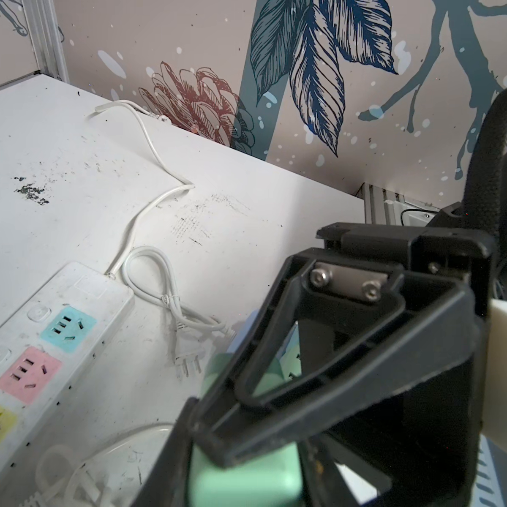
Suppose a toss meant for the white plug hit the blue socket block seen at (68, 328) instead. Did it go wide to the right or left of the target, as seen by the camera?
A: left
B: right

A: left

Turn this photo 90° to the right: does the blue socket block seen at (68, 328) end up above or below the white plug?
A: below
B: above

B: above

